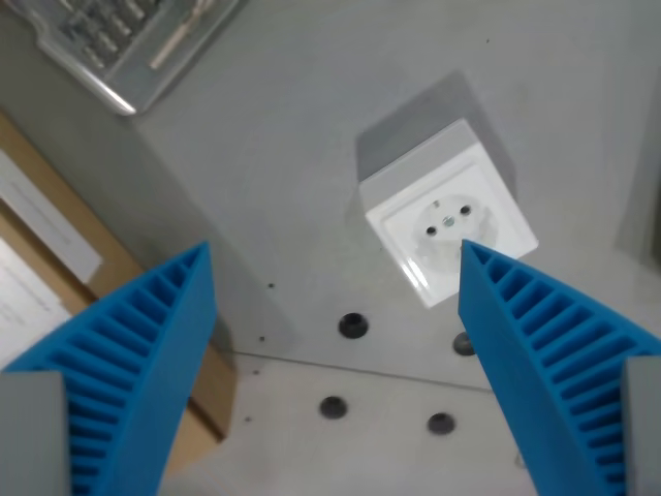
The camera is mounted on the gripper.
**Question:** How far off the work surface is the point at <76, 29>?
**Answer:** approximately 1.5 centimetres

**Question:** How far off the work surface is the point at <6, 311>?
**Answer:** approximately 6.1 centimetres

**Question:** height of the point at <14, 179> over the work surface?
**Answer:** approximately 3.9 centimetres

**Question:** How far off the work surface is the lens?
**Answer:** approximately 32.2 centimetres

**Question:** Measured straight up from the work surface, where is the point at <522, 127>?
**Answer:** approximately 0.0 centimetres

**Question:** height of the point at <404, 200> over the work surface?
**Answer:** approximately 4.7 centimetres

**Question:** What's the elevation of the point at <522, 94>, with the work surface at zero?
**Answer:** approximately 0.0 centimetres

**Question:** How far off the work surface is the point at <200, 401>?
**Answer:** approximately 5.6 centimetres

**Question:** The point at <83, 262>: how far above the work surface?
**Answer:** approximately 4.6 centimetres

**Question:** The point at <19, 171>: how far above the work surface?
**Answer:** approximately 3.1 centimetres

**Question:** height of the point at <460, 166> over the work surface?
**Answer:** approximately 4.8 centimetres

